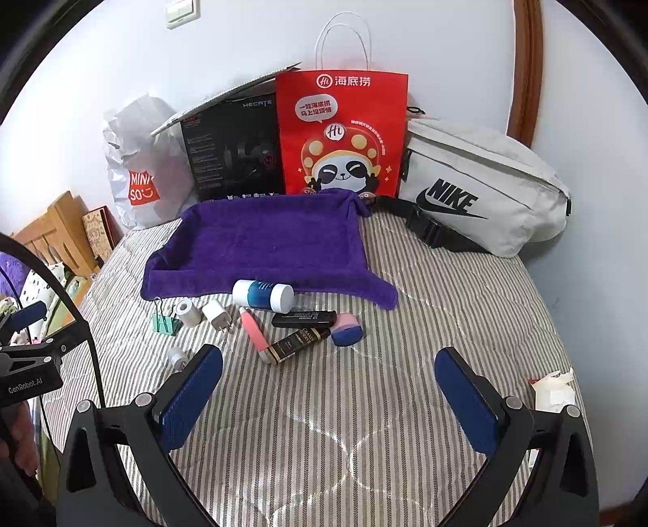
Q1. For the sentence 'the red paper bag at x=340, y=119 is ___ than the blue-pink eraser at x=347, y=330', which word would give a wrong statement, smaller or bigger? Answer in JSON.
A1. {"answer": "smaller"}

Q2. If held right in front of the wrist camera, which would block more of the view, the blue-pink eraser at x=347, y=330 or the red paper bag at x=340, y=119? Answer in JSON.
A2. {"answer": "the red paper bag"}

